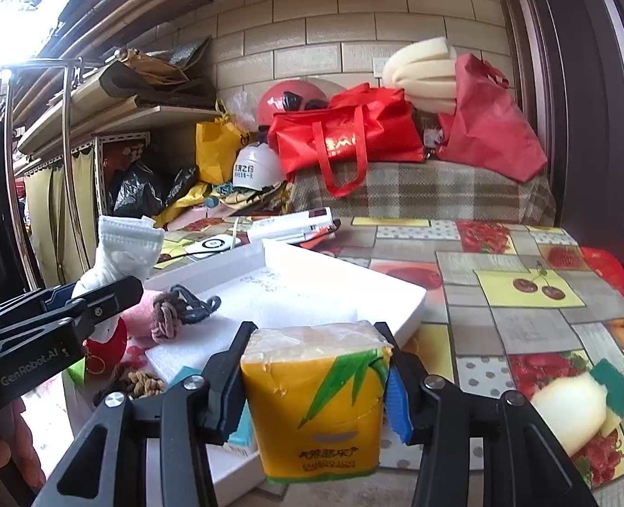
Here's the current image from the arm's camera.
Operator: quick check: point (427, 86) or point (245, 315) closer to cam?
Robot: point (245, 315)
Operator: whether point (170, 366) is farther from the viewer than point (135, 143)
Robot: nope
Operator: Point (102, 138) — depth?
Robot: approximately 78.1 cm
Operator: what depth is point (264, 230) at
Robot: approximately 47.1 cm
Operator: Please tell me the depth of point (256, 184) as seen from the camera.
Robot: approximately 85.5 cm
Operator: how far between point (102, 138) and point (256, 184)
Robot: approximately 65.4 cm
